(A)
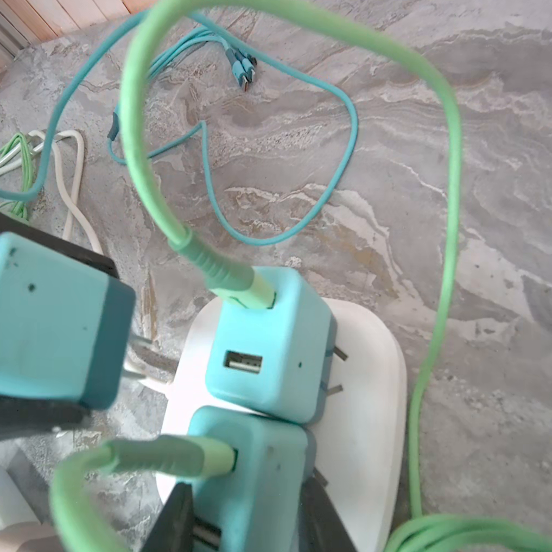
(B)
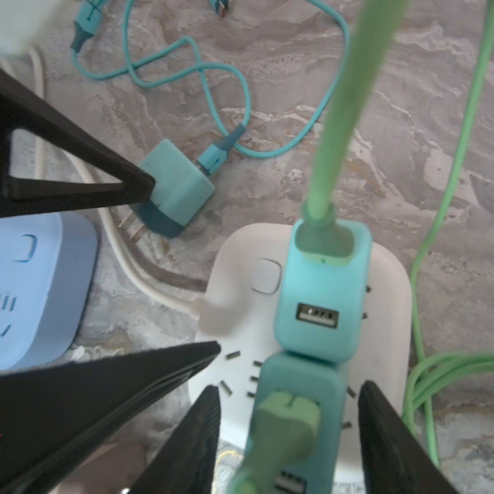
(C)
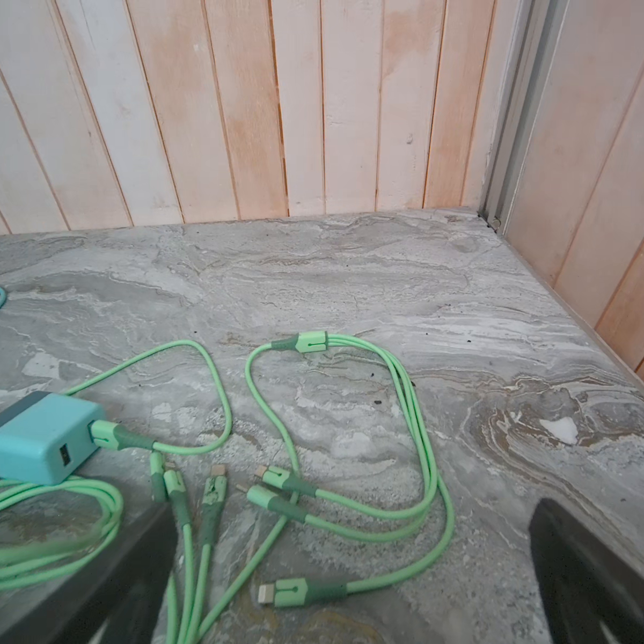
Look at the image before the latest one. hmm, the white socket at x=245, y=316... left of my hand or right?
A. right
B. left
B.
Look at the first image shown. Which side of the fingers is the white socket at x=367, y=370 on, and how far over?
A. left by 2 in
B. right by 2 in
B.
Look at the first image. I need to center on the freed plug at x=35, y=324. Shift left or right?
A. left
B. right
A.
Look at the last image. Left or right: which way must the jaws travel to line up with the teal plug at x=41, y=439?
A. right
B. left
B.
